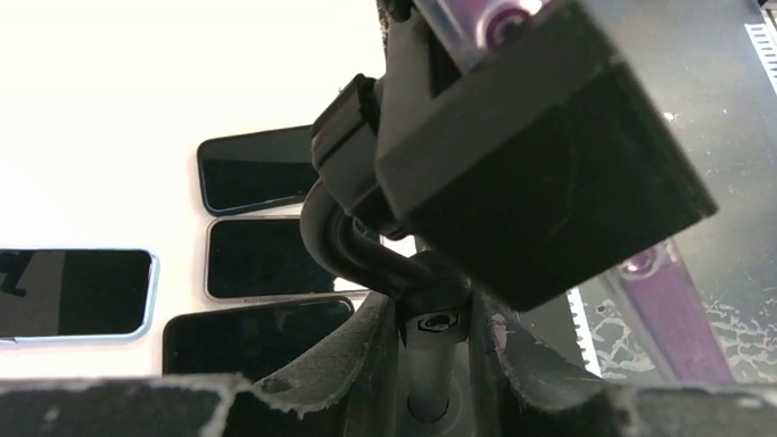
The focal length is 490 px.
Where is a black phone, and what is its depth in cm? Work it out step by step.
Location: (30, 294)
Endpoints: (53, 336), (54, 250)
Size in pixels = √((54 − 53)² + (336 − 250)²) = 86 px
Real size ≈ 6.9 cm
Depth = focal length × real size ÷ size in pixels = 490 × 6.9 ÷ 86 = 39.3 cm
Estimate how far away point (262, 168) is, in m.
0.448
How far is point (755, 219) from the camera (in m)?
0.535
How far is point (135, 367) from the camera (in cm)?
38.1
